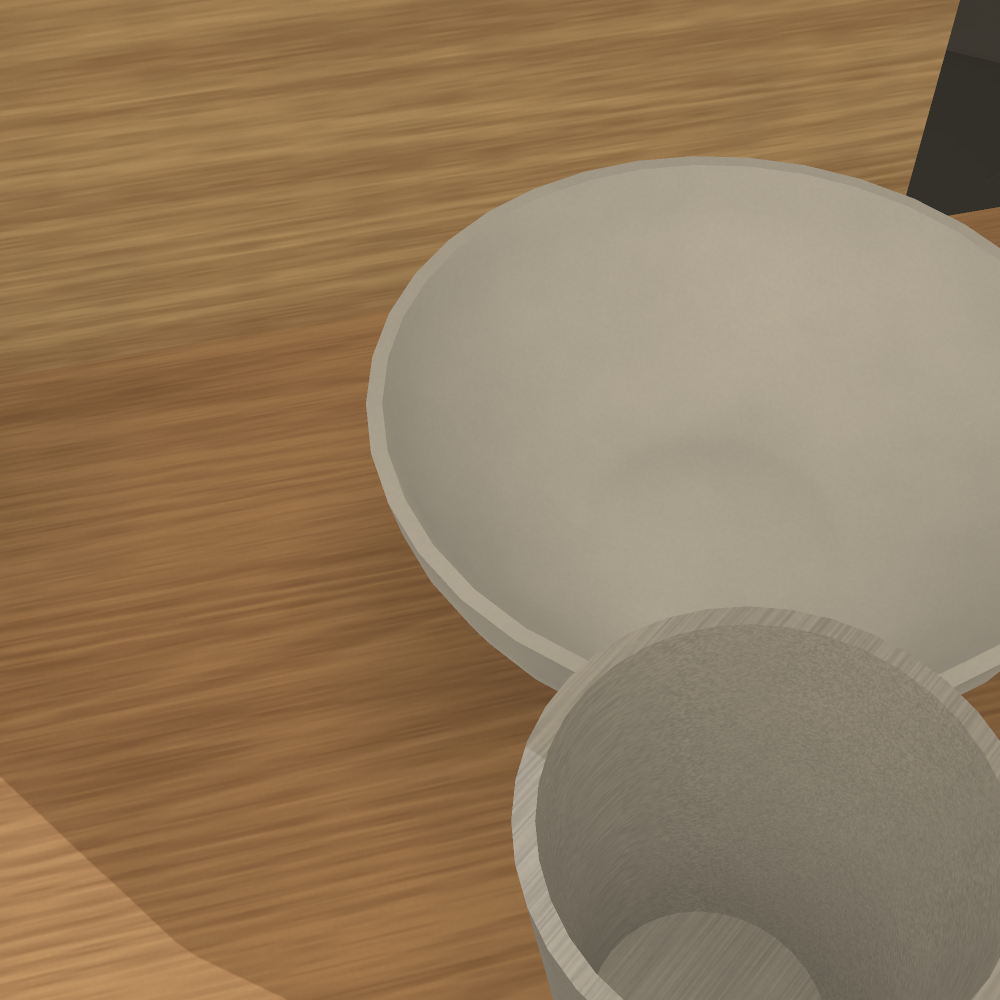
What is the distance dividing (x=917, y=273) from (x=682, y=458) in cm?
6.3

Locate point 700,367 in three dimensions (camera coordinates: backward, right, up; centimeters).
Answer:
(-32.5, 4.5, 3.0)

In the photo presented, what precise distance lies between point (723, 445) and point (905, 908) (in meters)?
0.130

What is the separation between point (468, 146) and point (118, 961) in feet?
1.740

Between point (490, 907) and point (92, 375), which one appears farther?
point (92, 375)

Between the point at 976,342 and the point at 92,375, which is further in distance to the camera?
the point at 92,375

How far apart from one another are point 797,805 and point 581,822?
37mm

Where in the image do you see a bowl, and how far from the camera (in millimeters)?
[701, 412], 323 millimeters

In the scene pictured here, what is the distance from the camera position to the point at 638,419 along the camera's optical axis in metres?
0.322

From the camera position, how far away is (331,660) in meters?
0.288

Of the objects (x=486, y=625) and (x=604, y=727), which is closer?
(x=604, y=727)

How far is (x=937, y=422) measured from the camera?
0.999 ft

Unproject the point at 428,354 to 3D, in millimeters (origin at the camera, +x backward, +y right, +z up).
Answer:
(-291, -14, 29)

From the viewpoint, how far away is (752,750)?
0.716 feet

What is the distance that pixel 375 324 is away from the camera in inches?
13.70

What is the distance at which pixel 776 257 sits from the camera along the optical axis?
1.046ft

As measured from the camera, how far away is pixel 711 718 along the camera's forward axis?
213 mm

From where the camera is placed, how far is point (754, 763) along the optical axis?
0.220 meters
